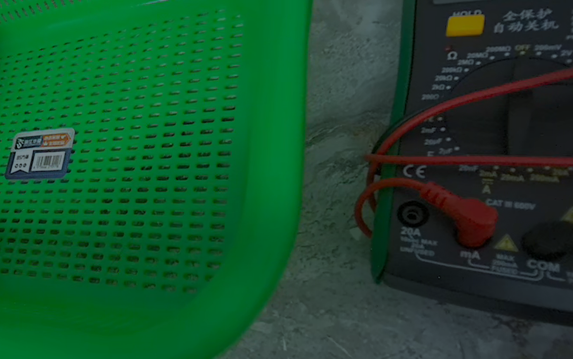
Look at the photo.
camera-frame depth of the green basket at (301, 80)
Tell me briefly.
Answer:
174 millimetres from the camera.
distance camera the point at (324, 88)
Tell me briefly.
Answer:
Maybe 282 millimetres.
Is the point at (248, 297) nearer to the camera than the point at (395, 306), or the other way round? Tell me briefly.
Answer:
The point at (248, 297), I think.
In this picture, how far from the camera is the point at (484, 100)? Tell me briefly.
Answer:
Depth: 227 millimetres.
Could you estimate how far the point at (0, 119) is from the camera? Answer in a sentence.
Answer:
The point at (0, 119) sits about 319 millimetres away.
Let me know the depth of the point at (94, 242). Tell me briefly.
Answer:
Maybe 265 millimetres.
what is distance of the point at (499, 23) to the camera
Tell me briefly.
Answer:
Looks like 242 millimetres.
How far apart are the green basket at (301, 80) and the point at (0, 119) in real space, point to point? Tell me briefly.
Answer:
Best guess: 262 millimetres.
